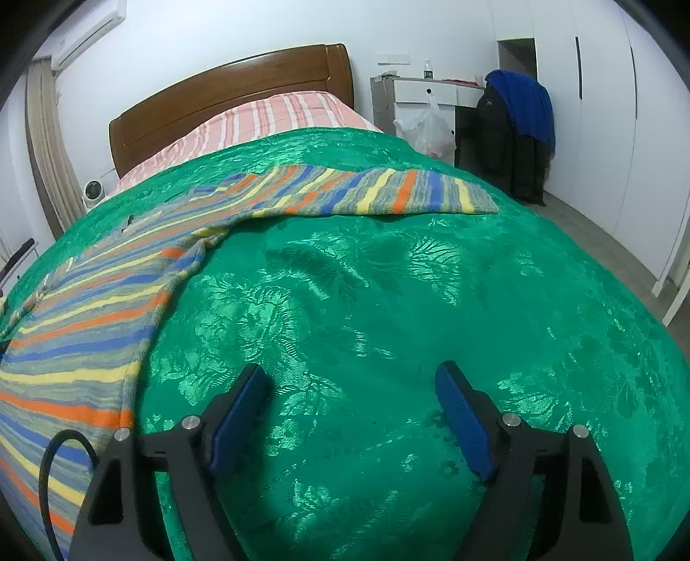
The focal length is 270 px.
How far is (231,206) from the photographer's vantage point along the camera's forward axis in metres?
0.274

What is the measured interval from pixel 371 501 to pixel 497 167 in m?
1.878

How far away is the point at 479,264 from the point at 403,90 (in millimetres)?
1573

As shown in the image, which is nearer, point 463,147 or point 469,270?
point 469,270

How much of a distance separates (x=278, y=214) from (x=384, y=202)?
0.297 feet

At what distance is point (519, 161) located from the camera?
1372mm

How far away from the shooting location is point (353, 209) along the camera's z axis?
0.665ft

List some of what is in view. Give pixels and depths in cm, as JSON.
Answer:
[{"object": "wooden headboard", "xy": [224, 99], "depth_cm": 121.9}]

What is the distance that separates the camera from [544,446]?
2.05 inches

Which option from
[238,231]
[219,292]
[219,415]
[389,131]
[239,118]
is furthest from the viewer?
[389,131]

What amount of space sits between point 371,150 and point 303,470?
0.426m

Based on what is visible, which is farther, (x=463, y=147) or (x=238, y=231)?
(x=463, y=147)

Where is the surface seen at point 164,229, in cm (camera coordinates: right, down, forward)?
(-24.1, -8.2, 27.7)

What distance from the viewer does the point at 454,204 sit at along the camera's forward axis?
0.197 m

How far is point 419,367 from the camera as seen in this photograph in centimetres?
10.6

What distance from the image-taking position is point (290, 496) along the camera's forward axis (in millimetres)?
70

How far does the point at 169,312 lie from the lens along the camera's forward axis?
136 millimetres

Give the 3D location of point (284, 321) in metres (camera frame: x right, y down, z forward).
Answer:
(-0.032, 0.015, 0.132)
